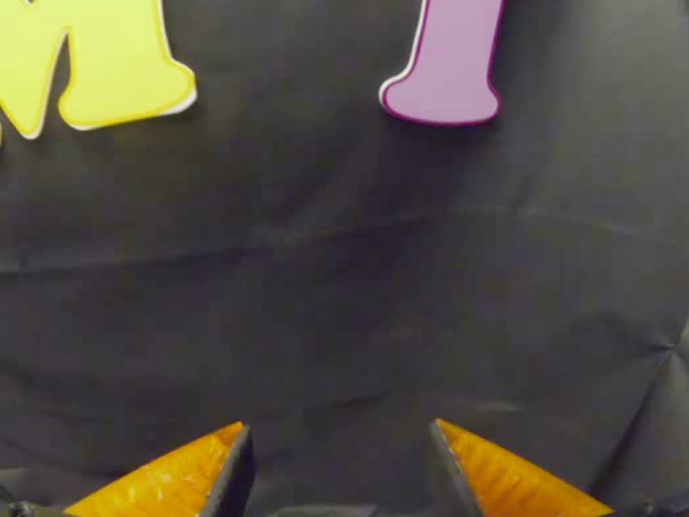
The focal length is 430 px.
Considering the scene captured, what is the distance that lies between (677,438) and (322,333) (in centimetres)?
54.2

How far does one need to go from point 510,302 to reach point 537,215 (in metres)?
0.144

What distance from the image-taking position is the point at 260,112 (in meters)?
0.399

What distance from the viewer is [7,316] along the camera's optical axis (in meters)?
0.479

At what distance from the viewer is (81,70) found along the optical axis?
32.9cm

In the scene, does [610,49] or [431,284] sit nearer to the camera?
[610,49]

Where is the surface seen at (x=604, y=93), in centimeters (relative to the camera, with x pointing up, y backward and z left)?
(21.9, -38.7, -29.8)

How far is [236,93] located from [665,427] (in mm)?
718

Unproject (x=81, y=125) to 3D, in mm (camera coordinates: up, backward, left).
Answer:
(160, -362, 274)

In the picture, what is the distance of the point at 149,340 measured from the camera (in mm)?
526

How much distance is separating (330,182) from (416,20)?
0.729 feet

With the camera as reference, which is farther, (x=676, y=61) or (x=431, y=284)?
(x=431, y=284)

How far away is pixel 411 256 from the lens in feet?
1.707

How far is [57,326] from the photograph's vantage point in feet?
1.631

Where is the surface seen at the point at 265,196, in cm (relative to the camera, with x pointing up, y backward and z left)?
(7.6, -45.1, 8.5)

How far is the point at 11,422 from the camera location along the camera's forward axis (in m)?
0.593

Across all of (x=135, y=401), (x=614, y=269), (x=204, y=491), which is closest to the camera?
(x=204, y=491)

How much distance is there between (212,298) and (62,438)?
20.80 inches

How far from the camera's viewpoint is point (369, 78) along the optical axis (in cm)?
39.6

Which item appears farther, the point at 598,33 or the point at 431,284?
the point at 431,284

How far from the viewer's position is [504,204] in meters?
0.501

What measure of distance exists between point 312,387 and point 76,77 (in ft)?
1.838

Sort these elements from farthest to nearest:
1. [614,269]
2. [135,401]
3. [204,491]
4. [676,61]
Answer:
[135,401]
[614,269]
[676,61]
[204,491]
